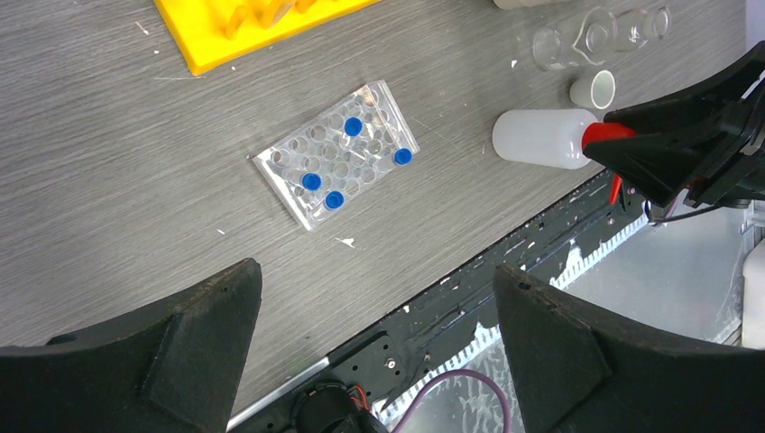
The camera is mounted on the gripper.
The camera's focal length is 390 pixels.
(1) From the viewpoint of the camera, is the white cup to the right or left of the blue cap near column 354, row 125?
A) right B) left
Solution: A
(2) Destination is the blue cap near column 354, row 125. Moving the white cup there: closer to the camera or farther from the camera?
A) farther B) closer
Solution: B
